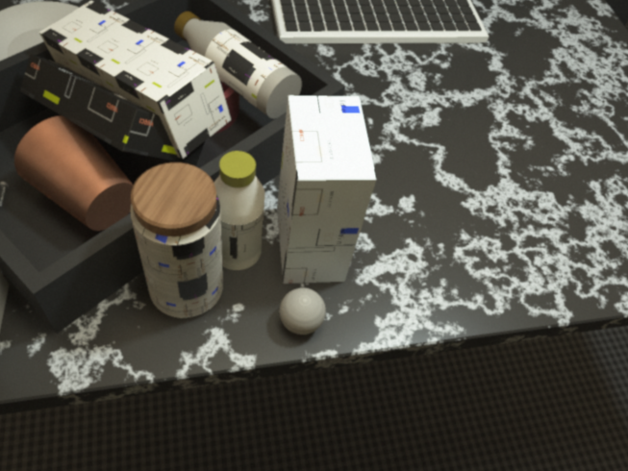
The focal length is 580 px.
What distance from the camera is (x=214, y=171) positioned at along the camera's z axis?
1.823 ft

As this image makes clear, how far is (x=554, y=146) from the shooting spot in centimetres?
73.7

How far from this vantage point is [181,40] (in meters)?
0.767

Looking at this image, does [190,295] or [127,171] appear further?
[127,171]

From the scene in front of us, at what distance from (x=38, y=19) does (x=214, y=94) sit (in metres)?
0.356

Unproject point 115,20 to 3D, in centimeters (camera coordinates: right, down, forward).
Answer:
(-20.1, -21.8, 59.3)

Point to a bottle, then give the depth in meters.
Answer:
(239,210), 0.507 meters

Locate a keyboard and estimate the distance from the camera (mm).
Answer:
[374,12], 832 mm

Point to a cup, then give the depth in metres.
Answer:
(74, 172), 0.538 metres

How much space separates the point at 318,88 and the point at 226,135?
4.73 inches

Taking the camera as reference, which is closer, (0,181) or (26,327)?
(26,327)

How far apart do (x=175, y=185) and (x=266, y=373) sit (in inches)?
8.02

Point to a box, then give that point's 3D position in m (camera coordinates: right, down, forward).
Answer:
(322, 186), at (0.007, -0.038, 0.459)

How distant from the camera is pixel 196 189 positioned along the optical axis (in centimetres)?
44.8

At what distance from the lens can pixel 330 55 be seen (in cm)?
78.9

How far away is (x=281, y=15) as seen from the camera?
803 millimetres

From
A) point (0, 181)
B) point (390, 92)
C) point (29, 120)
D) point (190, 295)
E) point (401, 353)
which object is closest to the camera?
point (190, 295)

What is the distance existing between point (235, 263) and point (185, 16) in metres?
0.294

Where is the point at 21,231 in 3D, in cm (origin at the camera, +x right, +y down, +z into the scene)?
(-28.9, -0.4, 57.8)

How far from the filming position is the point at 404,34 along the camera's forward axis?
2.662ft

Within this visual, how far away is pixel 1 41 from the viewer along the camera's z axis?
2.363 ft
